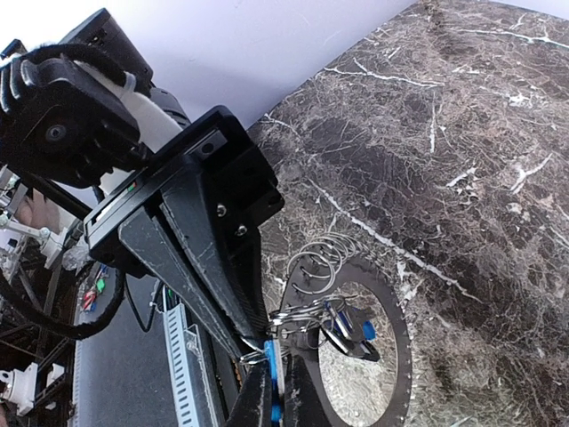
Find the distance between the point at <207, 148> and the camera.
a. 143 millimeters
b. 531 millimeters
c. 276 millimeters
a.
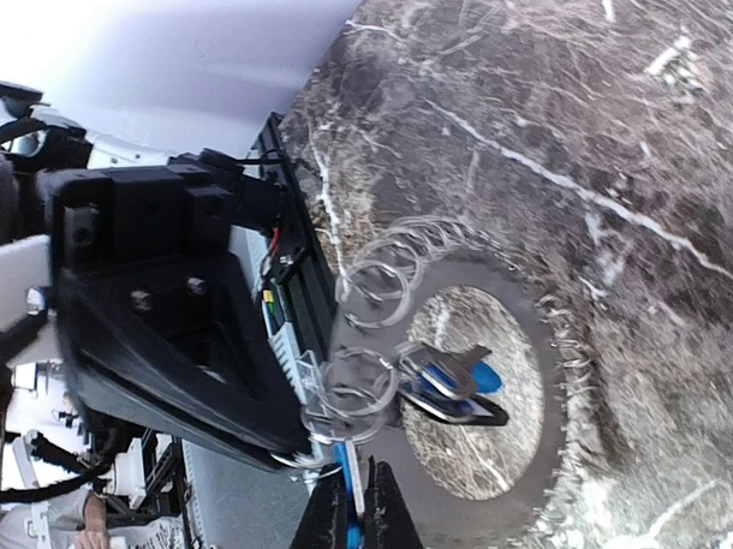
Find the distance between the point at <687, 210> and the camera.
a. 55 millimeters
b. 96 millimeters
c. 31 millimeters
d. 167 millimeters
d.
